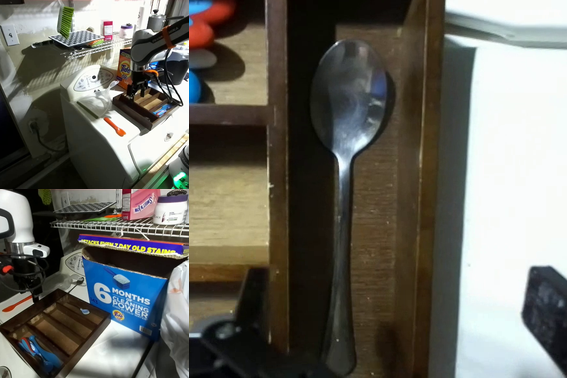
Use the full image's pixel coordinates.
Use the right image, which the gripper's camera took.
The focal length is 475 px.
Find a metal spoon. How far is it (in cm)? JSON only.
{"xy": [349, 97], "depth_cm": 24.6}
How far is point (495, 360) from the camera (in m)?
0.29
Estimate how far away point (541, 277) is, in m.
0.15
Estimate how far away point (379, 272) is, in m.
0.27
